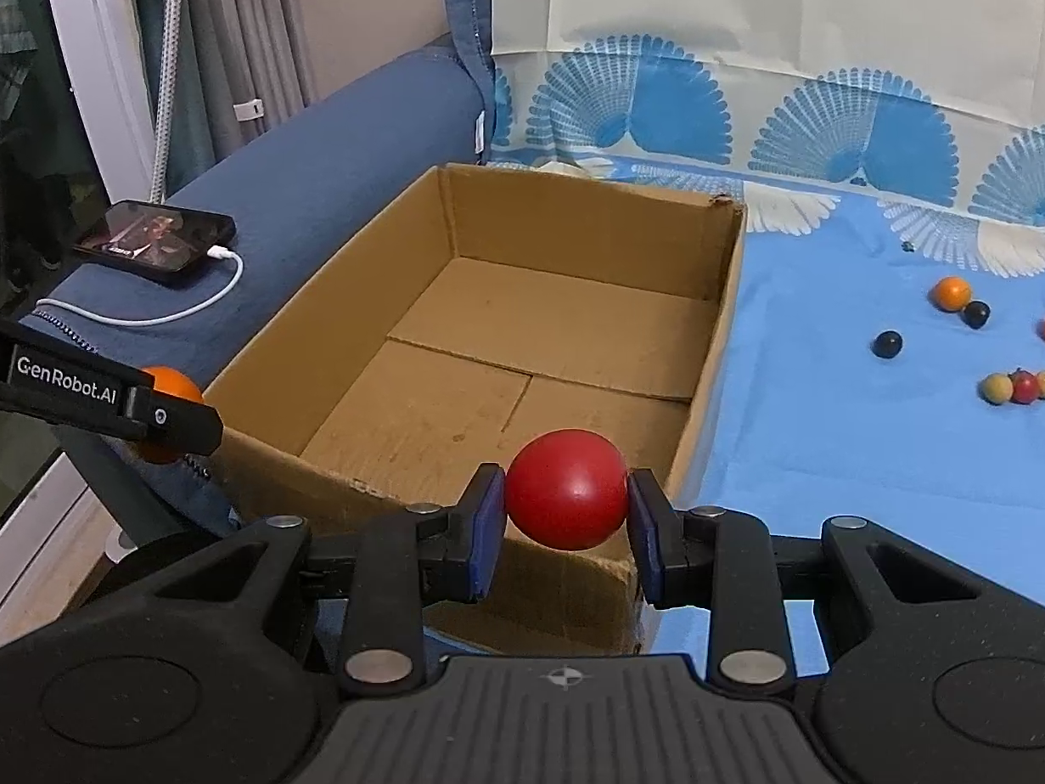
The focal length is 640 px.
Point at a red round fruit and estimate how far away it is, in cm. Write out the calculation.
Location: (566, 484)
Opposite edges: (566, 430), (566, 549)
Apparent size = 549 − 430 = 119 px
Real size ≈ 2.6 cm
Depth = focal length × real size ÷ apparent size = 640 × 2.6 ÷ 119 = 14.0 cm
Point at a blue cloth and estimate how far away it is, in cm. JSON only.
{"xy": [317, 177], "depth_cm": 53.6}
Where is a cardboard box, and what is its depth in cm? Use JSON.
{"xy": [500, 307], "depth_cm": 55.3}
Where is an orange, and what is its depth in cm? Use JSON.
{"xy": [953, 292], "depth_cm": 54.1}
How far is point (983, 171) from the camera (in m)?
0.66
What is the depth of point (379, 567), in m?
0.08
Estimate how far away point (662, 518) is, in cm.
10.8
